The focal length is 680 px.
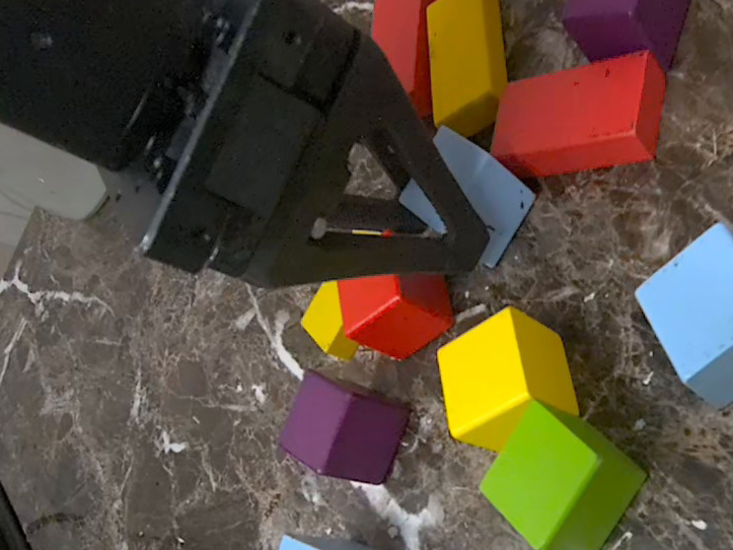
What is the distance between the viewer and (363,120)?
0.639 ft

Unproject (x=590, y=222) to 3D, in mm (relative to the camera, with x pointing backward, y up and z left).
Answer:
(-232, 18, -77)

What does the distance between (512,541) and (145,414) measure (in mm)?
253

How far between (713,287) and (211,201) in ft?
0.401

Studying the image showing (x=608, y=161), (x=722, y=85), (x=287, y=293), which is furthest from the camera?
(x=287, y=293)

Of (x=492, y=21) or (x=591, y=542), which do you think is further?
(x=492, y=21)

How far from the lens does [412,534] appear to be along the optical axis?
24.5cm

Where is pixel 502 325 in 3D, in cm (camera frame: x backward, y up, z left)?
(-20.6, -1.4, -4.1)

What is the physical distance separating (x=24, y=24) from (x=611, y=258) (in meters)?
0.156

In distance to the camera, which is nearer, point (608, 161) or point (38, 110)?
point (38, 110)

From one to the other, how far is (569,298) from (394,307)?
2.43 inches

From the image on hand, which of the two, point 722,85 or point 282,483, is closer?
point 722,85

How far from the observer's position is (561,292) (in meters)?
0.231

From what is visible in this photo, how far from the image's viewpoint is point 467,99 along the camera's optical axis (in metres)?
0.277

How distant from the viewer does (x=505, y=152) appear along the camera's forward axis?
252 mm

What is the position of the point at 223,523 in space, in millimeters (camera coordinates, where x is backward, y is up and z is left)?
(-331, -106, 61)

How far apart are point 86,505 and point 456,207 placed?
299mm

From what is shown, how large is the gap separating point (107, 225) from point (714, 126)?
41.0 centimetres

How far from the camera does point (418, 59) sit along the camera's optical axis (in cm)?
31.2

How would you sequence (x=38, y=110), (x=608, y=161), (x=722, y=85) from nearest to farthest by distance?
(x=38, y=110) → (x=722, y=85) → (x=608, y=161)

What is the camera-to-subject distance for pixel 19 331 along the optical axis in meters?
0.571

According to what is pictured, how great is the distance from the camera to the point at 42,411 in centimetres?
50.6

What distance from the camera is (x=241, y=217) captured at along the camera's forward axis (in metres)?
0.188
